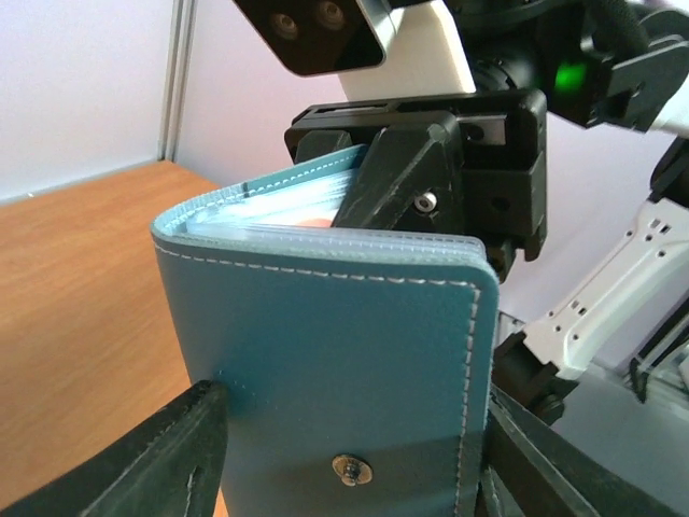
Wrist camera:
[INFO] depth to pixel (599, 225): 678 millimeters
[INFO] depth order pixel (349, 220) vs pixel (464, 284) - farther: pixel (349, 220)
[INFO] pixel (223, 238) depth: 77 millimeters
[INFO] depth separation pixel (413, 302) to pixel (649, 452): 537 millimeters
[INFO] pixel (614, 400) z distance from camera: 683 millimeters
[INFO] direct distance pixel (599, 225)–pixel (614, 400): 286 millimeters
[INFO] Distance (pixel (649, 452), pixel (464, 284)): 745 millimeters
